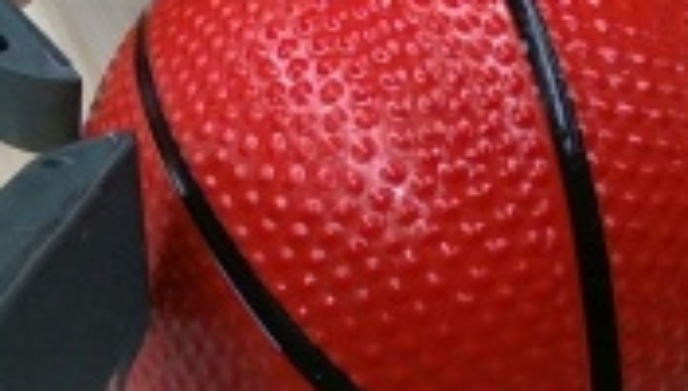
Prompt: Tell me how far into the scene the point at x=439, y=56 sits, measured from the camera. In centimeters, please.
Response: Approximately 8.7cm.

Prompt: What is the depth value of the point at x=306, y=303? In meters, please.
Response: Approximately 0.086m.

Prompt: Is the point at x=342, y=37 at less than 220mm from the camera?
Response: Yes.

